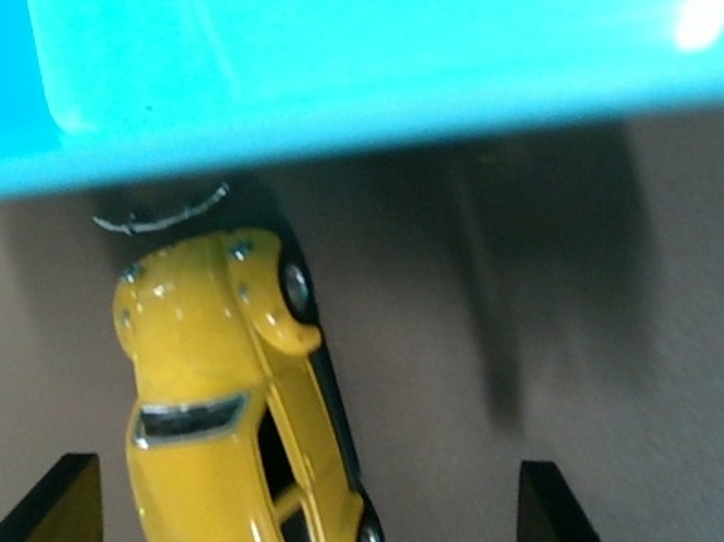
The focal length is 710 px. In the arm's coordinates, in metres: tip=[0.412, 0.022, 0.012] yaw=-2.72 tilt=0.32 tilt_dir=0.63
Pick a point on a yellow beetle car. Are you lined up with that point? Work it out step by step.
Yellow beetle car: pixel (263, 530)
Spot straight below the gripper: (311, 499)
Offset right in the image ≈ -0.006 m
Offset up in the image ≈ -0.002 m
Image right, in the arm's axes = (cos(yaw), sin(yaw)) = (cos(-2.72), sin(-2.72)) = (-0.912, -0.409)
Image up, in the arm's axes = (-sin(yaw), cos(yaw)) = (0.409, -0.912)
Move = offset right * image right + offset up * image up = -0.006 * (-0.912, -0.409) + (-0.002) * (0.409, -0.912) = (0.005, 0.004) m
Target = tip + move = (0.412, 0.022) + (0.005, 0.004) = (0.417, 0.026) m
Length of the move = sqrt(0.005^2 + 0.004^2) = 0.006 m
Lined up (within 0.02 m)? 0.006 < 0.02, so yes
